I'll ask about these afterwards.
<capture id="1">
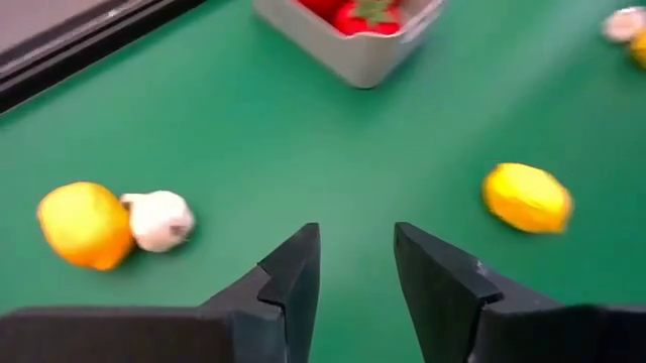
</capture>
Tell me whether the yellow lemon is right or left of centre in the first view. left
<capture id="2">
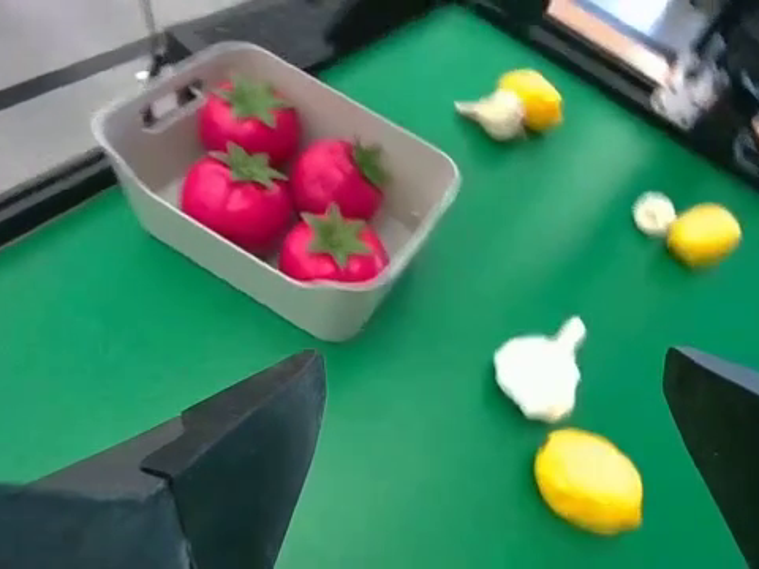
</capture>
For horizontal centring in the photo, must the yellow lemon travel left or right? left
